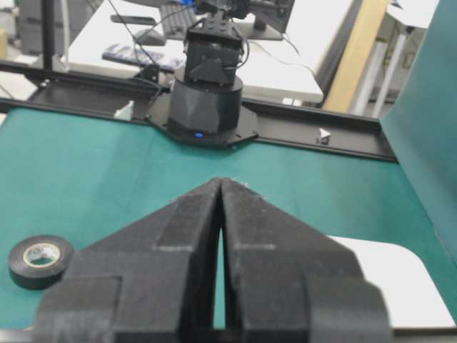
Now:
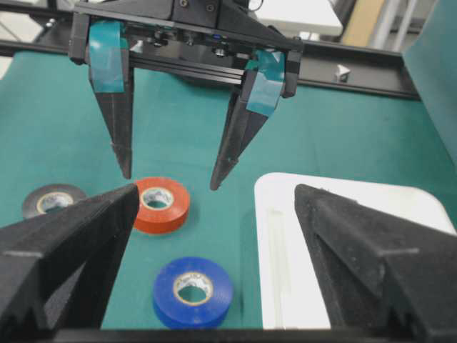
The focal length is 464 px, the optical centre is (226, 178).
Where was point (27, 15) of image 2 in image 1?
[22, 75]
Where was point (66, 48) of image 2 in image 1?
[59, 106]
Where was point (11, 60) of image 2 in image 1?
[5, 116]
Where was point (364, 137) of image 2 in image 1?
[346, 196]
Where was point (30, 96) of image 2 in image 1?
[22, 151]
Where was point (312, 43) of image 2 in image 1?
[295, 108]
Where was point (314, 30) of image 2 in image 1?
[297, 97]
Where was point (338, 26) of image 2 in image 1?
[320, 94]
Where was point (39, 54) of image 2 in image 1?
[33, 111]
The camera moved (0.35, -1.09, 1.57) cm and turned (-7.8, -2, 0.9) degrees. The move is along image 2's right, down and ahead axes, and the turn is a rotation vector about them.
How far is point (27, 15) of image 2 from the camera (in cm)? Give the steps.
Same point in image 1: (22, 75)
Lens distortion: small
Without the rotation = (22, 75) rotated by (7.8, 2, -0.9) degrees = (31, 12)
Disparity in x = 31 − 27 = 4 px, too small to triangulate
Depth ≈ 89.4 cm
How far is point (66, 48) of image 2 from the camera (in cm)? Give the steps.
Same point in image 1: (59, 106)
Lens distortion: small
Without the rotation = (59, 106) rotated by (7.8, 2, -0.9) degrees = (71, 43)
Disparity in x = 71 − 66 = 5 px, too small to triangulate
Depth ≈ 76.9 cm
